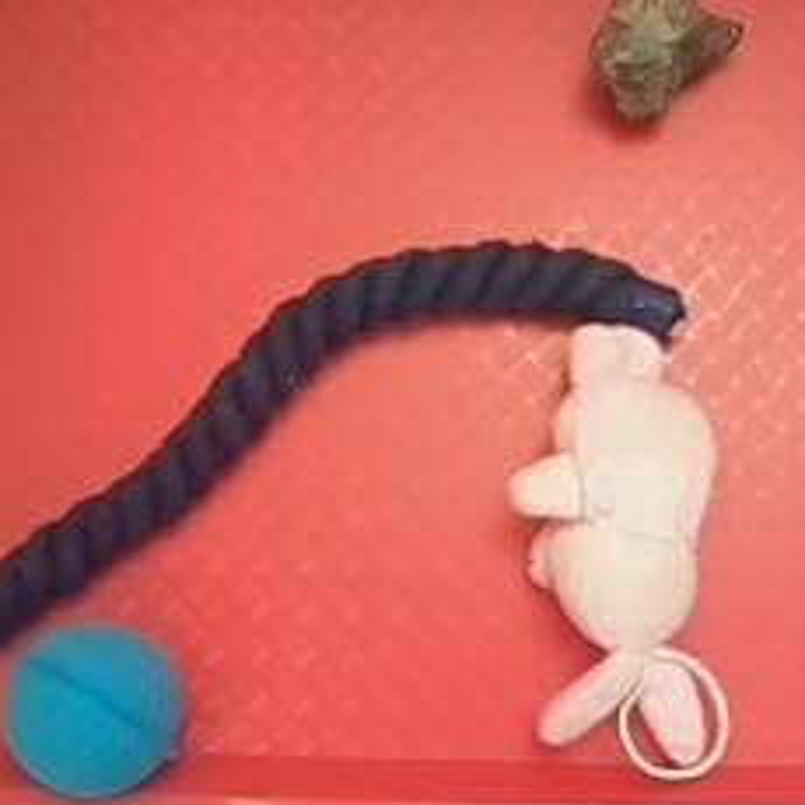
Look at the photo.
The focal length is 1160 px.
**Question:** If you cut the photo vertically between the blue crocheted ball and the pink plush, would the pink plush be on the left-hand piece?
**Answer:** no

**Question:** To pan the camera from the blue crocheted ball toward the pink plush, which way should it turn, left or right?
**Answer:** right

**Question:** If your eyes travel down the frame, which of the pink plush or the blue crocheted ball is the final one they meet?
**Answer:** the blue crocheted ball

**Question:** Using top-left origin pixel coordinates, which of the pink plush or the blue crocheted ball has the minimum vertical coordinate?
**Answer:** the pink plush

